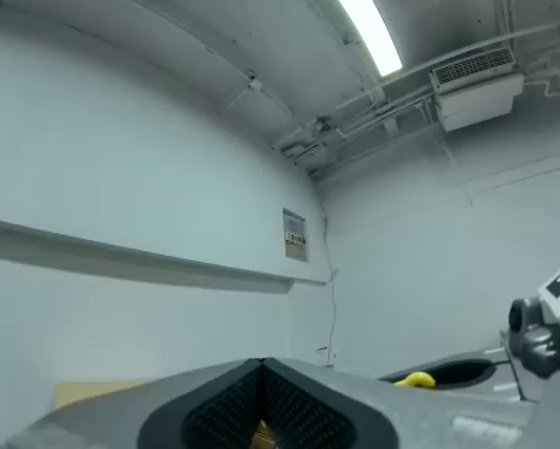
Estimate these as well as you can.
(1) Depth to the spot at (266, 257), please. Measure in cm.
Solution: I'd estimate 184.9 centimeters.
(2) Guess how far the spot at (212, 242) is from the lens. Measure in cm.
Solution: Maybe 144.8 centimeters.
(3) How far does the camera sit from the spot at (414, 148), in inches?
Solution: 94.0 inches, roughly.
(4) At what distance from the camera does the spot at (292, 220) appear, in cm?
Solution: About 238.5 centimeters.
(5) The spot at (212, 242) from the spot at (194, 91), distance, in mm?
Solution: About 1440 millimeters apart.
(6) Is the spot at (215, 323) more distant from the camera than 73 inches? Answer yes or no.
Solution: no
